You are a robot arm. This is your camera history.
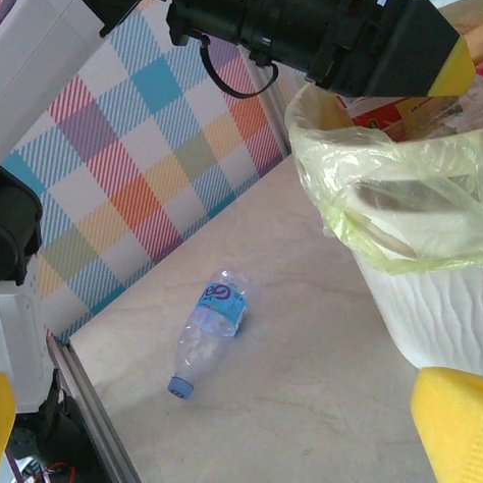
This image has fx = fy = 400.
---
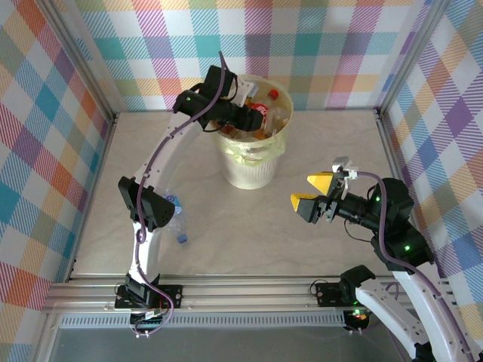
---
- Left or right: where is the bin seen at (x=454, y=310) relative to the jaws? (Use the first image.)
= right
